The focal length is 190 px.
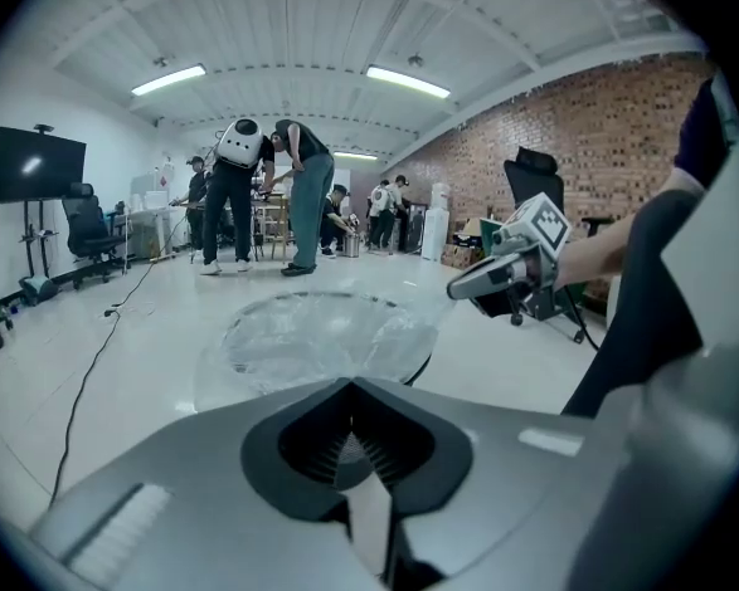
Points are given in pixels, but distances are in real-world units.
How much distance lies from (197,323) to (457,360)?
1.02 m

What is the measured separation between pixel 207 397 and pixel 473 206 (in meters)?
3.37

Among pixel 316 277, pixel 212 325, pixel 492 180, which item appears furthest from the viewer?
pixel 492 180

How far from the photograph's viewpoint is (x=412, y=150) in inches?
152.75

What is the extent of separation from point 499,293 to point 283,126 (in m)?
1.95

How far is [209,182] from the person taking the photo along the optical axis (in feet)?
3.66

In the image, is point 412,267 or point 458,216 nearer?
point 412,267

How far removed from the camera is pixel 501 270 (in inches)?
8.64

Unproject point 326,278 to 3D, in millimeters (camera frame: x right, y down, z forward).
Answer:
(-337, -135, 1465)

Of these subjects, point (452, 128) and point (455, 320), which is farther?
point (452, 128)

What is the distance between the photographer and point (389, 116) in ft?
9.96

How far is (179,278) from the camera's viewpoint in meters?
1.18

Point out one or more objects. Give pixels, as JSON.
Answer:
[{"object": "bag", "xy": [320, 340]}]

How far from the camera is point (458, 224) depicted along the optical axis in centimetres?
247.5

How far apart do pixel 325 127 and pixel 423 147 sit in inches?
90.00

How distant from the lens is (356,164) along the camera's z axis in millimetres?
4604

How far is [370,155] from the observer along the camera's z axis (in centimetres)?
452.1

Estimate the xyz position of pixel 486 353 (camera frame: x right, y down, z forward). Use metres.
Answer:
(0.431, 0.215, 0.632)
